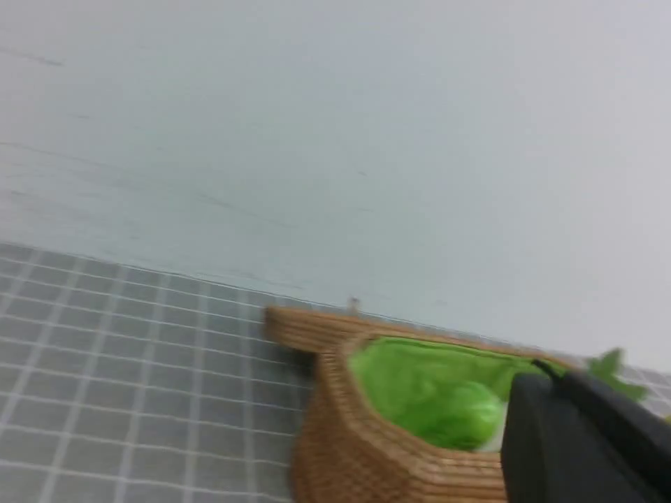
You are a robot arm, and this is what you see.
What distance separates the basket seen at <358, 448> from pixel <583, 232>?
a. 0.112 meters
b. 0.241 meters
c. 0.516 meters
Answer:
c. 0.516 meters
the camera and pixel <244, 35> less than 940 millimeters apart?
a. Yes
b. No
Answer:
a. Yes
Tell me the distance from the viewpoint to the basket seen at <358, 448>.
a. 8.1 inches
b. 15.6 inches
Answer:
b. 15.6 inches
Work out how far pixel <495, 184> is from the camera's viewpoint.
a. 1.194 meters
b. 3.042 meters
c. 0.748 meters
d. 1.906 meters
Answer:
c. 0.748 meters
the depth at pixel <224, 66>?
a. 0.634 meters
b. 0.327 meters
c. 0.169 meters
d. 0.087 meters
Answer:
a. 0.634 meters
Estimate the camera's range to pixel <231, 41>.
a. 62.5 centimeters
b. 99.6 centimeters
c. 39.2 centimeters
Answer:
a. 62.5 centimeters
